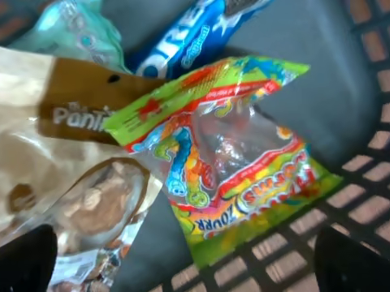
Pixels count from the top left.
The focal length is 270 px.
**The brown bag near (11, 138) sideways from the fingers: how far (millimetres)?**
From here, 94 mm to the left.

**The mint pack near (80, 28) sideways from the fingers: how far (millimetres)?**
From here, 64 mm to the left.

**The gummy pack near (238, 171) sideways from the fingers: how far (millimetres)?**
From here, 43 mm to the right.

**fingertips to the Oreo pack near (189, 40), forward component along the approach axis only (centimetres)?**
I'd say 12 cm.

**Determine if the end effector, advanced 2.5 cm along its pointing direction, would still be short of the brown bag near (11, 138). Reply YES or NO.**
YES.

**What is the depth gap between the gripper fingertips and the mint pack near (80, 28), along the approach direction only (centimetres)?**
That'd be 11 cm.

